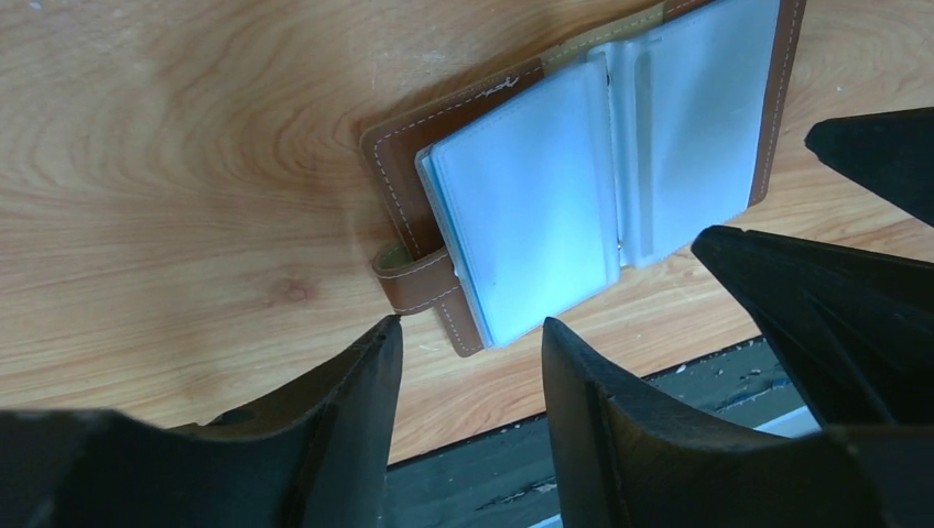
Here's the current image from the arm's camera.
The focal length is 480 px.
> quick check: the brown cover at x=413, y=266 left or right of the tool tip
left
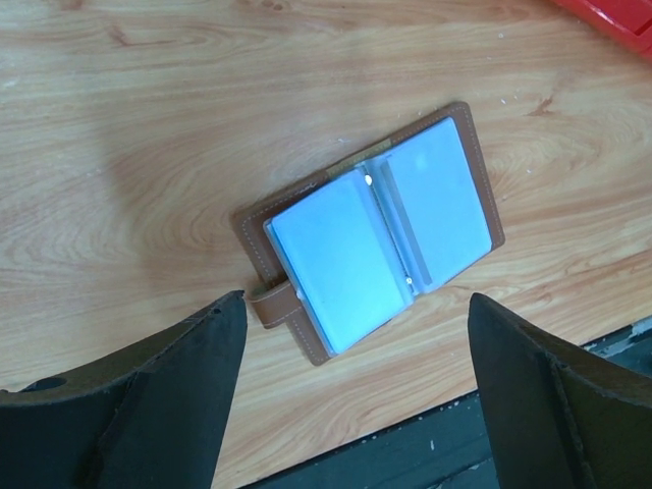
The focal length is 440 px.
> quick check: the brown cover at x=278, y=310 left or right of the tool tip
left
